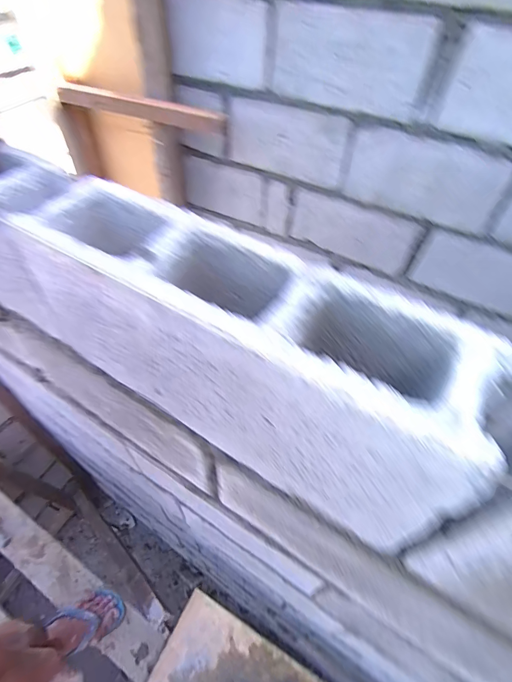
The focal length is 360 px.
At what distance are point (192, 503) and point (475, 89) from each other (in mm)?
1073

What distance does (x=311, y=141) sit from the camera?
1118 mm

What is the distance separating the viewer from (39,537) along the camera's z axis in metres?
1.008

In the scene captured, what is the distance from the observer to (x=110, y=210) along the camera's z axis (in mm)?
313

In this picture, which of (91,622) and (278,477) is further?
(91,622)

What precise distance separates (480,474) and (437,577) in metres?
0.169

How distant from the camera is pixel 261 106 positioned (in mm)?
1093

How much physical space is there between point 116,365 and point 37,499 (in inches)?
60.49

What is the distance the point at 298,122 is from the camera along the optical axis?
3.615 ft

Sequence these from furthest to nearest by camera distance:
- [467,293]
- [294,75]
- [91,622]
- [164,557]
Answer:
1. [164,557]
2. [467,293]
3. [294,75]
4. [91,622]

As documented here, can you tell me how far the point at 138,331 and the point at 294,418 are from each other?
0.465 feet

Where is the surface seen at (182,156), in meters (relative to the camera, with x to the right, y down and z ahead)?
(-0.273, -0.688, 1.312)

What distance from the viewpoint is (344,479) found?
0.271 metres

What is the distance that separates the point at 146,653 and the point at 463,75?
1485 mm

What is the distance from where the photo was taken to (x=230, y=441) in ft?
1.155

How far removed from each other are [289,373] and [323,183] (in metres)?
1.098

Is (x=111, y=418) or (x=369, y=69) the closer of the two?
(x=111, y=418)

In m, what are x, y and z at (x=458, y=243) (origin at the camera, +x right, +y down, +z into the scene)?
(0.565, -0.276, 1.042)

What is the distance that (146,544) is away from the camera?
1946 mm

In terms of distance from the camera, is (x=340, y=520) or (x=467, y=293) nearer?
(x=340, y=520)

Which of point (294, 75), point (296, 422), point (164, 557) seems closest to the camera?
point (296, 422)

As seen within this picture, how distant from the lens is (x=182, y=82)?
3.942ft

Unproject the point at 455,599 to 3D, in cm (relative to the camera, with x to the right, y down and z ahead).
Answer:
(16.2, 21.1, 31.4)
